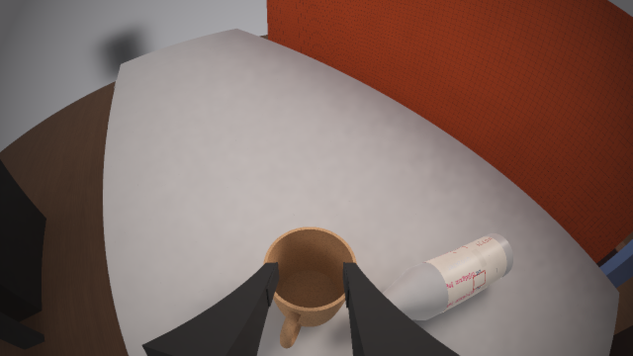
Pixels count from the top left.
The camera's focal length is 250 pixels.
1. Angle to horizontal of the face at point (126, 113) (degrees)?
0 degrees
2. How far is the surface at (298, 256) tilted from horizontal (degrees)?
88 degrees
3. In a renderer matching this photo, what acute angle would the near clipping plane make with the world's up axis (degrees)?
46 degrees
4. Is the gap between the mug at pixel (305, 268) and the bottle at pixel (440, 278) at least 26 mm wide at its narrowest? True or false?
False
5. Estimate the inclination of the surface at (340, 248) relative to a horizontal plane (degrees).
89 degrees
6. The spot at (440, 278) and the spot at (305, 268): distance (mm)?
145 mm
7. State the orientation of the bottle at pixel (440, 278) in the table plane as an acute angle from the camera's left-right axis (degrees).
15 degrees
